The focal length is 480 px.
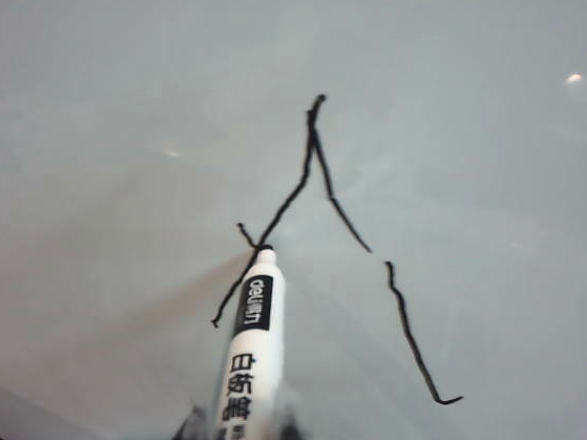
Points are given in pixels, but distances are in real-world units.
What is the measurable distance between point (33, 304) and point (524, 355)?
0.251 meters

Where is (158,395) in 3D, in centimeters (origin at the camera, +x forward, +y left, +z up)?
(26.6, 7.6, -9.9)

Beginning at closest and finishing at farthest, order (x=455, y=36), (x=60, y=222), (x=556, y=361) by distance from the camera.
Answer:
(x=455, y=36) → (x=556, y=361) → (x=60, y=222)

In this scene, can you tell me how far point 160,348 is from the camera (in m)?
0.245

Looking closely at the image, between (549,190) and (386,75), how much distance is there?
0.059 m

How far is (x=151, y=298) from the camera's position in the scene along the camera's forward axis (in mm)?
229

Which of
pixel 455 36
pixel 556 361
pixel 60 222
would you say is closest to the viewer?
pixel 455 36

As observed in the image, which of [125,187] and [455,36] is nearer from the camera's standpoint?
[455,36]

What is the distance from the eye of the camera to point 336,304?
7.47 inches

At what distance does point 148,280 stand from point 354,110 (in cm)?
13.0

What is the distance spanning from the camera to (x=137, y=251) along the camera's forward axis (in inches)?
8.57

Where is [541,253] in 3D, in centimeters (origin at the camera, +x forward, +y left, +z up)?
(15.1, -7.8, -1.1)

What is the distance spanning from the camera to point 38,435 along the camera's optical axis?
352 millimetres

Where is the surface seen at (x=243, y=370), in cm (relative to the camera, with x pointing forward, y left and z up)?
(10.1, 1.1, -3.2)

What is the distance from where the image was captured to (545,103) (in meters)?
0.133

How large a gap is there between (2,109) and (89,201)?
0.175ft

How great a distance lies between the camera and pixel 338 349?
0.658ft

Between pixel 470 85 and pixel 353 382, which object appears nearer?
pixel 470 85

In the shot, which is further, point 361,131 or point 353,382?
point 353,382

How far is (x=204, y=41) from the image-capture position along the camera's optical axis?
160mm

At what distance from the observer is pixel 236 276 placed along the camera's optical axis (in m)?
0.202

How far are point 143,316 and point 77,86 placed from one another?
4.45 inches

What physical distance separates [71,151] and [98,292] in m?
0.077
